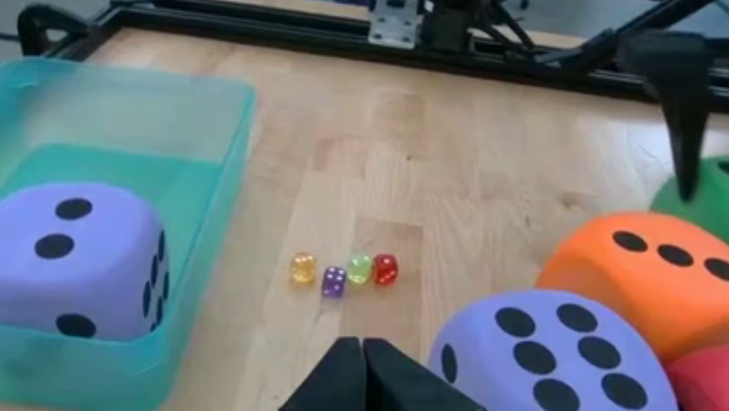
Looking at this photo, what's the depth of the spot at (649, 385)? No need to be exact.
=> 23 cm
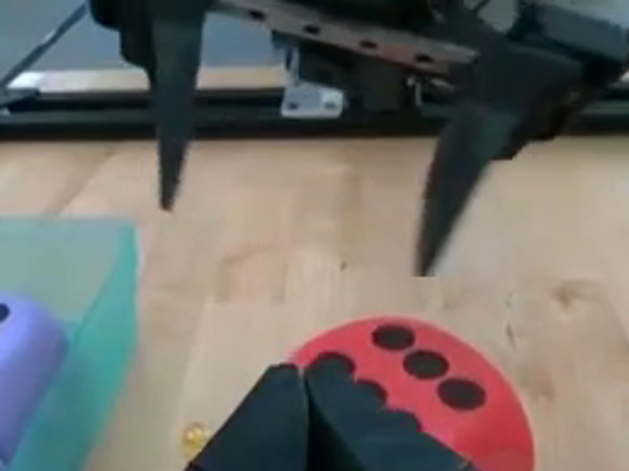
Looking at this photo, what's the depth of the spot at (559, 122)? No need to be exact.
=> 29 cm
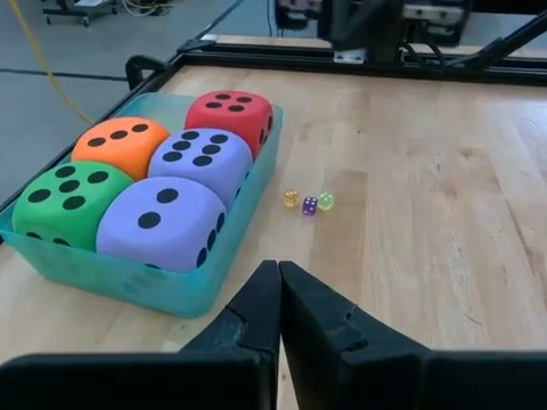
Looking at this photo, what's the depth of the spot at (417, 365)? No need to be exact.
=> 4 cm
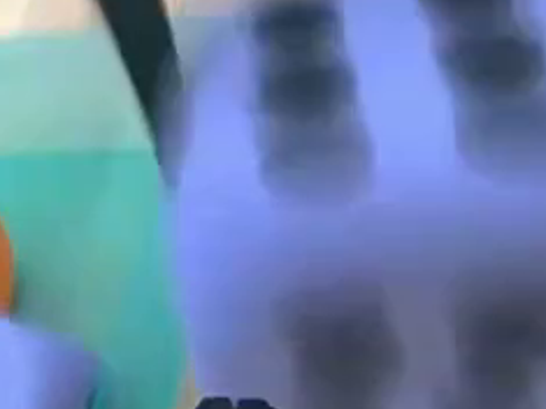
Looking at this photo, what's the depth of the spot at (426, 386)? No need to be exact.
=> 11 cm
